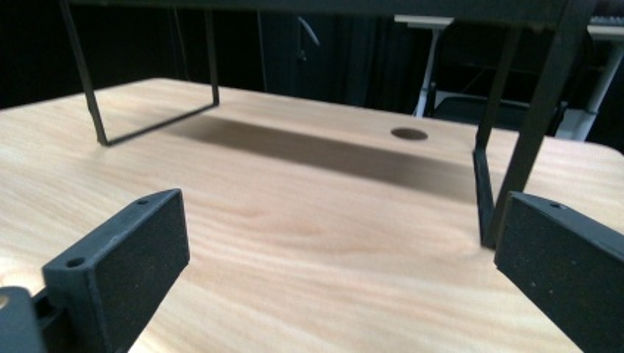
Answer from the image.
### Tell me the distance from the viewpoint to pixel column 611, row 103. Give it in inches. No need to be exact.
53 in

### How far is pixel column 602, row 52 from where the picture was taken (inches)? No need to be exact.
49 in

